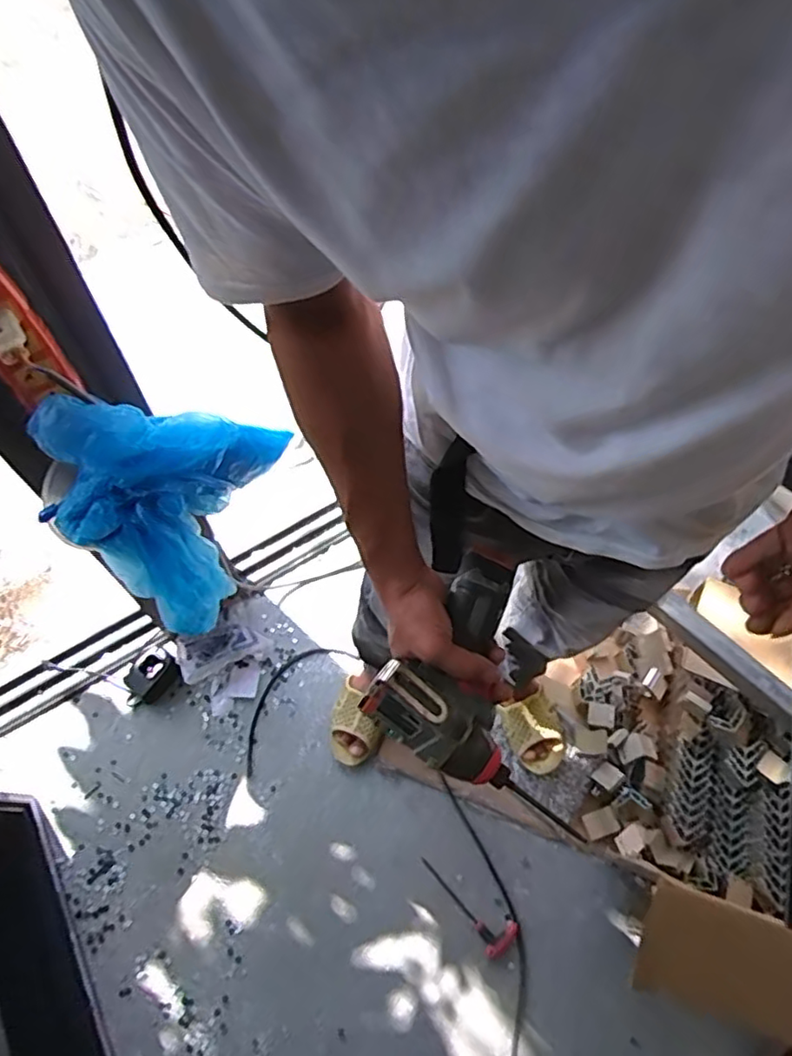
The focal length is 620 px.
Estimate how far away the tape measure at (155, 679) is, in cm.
122.5
